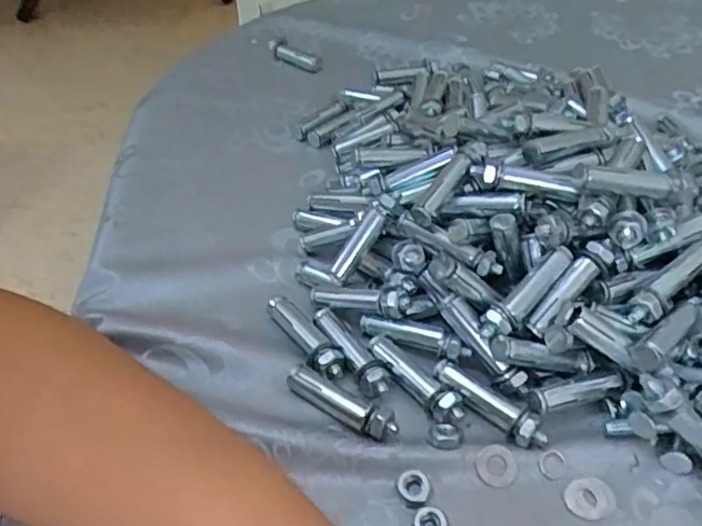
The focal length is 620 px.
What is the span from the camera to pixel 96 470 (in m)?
0.197

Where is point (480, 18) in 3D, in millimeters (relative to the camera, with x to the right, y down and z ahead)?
(121, -229, 579)

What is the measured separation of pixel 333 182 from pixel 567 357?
0.605 feet

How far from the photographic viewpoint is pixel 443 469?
25.3cm

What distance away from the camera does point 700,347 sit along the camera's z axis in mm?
280

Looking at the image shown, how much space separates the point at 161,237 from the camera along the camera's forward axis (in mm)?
363

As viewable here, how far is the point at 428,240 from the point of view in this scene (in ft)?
1.008

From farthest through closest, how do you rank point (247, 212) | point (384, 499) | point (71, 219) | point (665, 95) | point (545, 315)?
point (71, 219)
point (665, 95)
point (247, 212)
point (545, 315)
point (384, 499)

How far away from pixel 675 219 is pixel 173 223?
27.1 centimetres

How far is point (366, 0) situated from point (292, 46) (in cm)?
14.8

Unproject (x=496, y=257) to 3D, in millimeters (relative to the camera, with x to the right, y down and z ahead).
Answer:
(70, -3, 297)

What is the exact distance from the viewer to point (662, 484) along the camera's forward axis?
25.2 cm

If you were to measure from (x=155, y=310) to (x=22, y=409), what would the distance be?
4.22 inches

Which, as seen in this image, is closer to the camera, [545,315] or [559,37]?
[545,315]

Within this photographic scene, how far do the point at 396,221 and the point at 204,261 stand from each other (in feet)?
0.368

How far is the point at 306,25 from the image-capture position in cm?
55.9

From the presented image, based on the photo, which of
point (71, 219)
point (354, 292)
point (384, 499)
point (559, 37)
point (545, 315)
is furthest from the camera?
point (71, 219)

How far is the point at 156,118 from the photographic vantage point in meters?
0.462

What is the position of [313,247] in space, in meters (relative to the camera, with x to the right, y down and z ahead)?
(-0.021, -0.009, 0.344)

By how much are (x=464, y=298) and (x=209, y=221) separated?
0.169 metres

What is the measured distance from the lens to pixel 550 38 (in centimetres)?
54.9

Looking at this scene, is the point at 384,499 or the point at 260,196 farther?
the point at 260,196

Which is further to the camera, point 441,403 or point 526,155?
point 526,155
